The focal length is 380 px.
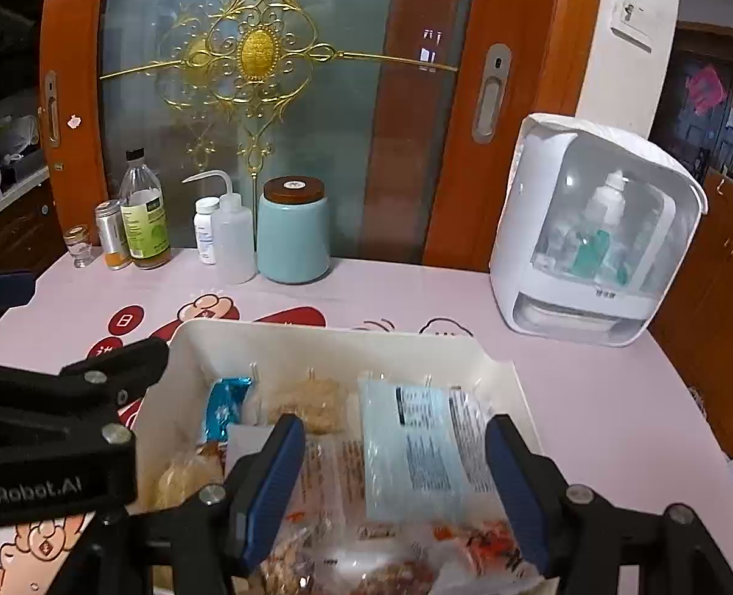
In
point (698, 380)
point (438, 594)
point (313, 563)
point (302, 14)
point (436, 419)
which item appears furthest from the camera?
point (698, 380)

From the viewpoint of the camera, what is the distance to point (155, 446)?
0.824 feet

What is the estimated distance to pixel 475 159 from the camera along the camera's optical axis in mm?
531

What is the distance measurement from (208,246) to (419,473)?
46.1 centimetres

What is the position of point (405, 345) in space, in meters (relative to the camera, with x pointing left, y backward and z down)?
(-0.037, -0.344, 0.045)

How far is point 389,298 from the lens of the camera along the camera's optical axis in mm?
533

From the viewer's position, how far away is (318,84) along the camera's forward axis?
0.49 m

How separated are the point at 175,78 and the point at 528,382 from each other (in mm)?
693

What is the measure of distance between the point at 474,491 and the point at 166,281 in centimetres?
51.2

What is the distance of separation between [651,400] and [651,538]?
0.49 m

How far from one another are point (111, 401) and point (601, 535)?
4.92 inches

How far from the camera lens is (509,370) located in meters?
0.32

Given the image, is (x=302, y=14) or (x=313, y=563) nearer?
(x=313, y=563)

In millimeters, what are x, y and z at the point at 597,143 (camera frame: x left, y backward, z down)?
(-268, -352, -189)

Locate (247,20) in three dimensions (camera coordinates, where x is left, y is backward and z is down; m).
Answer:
(0.183, -0.419, -0.411)

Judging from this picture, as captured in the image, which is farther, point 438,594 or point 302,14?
point 302,14

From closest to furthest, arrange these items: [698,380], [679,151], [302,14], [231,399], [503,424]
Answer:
[503,424] < [231,399] < [302,14] < [698,380] < [679,151]

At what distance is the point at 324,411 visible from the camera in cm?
32.9

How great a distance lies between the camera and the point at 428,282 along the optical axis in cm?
57.6

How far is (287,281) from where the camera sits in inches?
20.95

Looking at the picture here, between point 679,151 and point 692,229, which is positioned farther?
point 679,151

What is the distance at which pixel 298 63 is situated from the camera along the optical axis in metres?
0.47

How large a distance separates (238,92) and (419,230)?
0.38 meters
